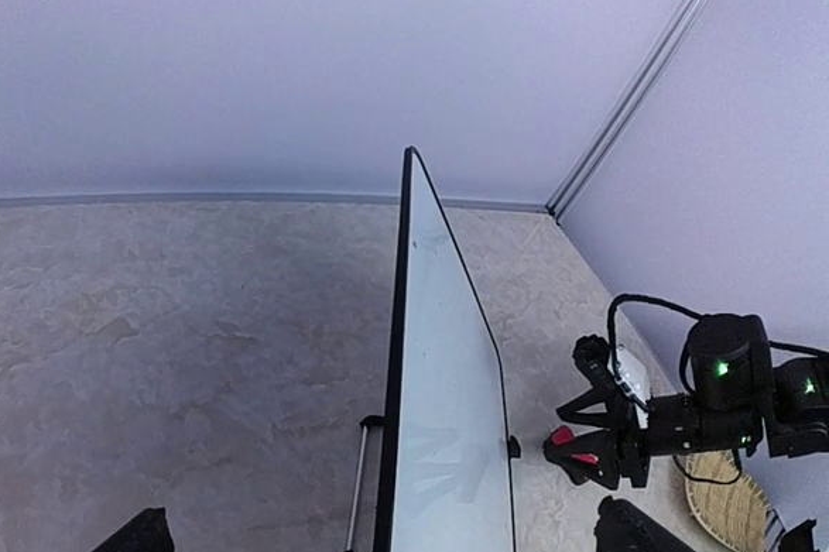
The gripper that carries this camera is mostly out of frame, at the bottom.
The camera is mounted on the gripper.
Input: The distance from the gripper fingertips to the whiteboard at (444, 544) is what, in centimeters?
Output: 15.8
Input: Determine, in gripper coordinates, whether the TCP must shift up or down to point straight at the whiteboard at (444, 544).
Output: down
